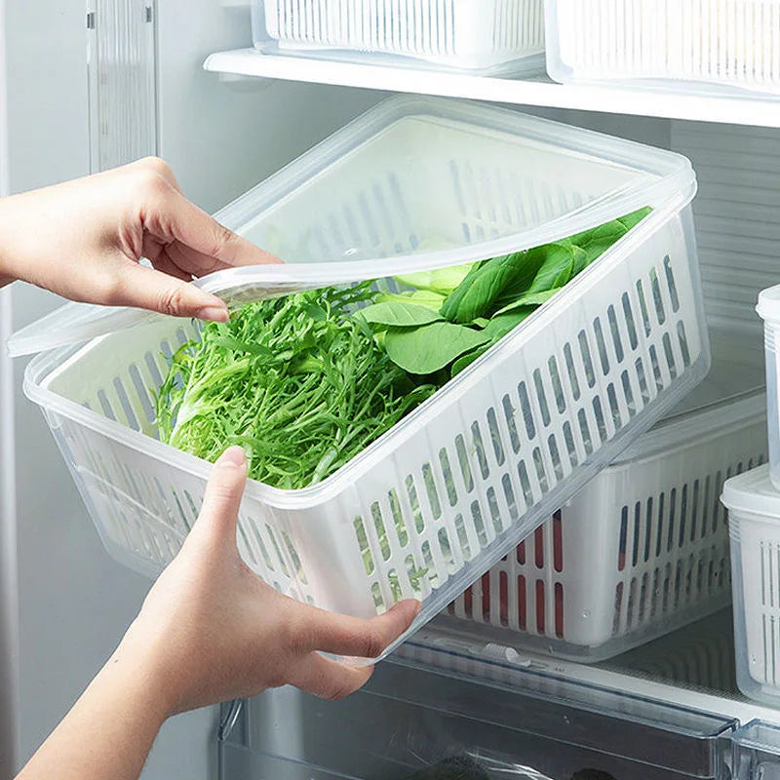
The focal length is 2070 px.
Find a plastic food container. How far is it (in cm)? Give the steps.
Location: (465, 424)
Edges: (90, 507), (689, 224)
Apparent span = √((689 - 90)² + (507 - 224)²) = 662 px
Actual span ≈ 28.7 cm
Distance from the camera = focal length · actual span / apparent span = 2070 · 28.7 / 662 = 89.7 cm
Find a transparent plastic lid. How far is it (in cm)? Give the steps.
Location: (418, 203)
Edges: (9, 344), (677, 154)
Apparent span = √((677 - 9)² + (344 - 154)²) = 694 px
Actual span ≈ 32.4 cm
Distance from the camera = focal length · actual span / apparent span = 2070 · 32.4 / 694 = 96.6 cm
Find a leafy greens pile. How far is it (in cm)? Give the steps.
Location: (351, 357)
Edges: (164, 439), (647, 213)
Apparent span = √((647 - 164)² + (439 - 213)²) = 533 px
Actual span ≈ 22.9 cm
Distance from the camera = focal length · actual span / apparent span = 2070 · 22.9 / 533 = 88.9 cm
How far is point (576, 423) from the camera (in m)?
0.893
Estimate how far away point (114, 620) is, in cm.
105.8
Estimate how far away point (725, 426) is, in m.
1.013
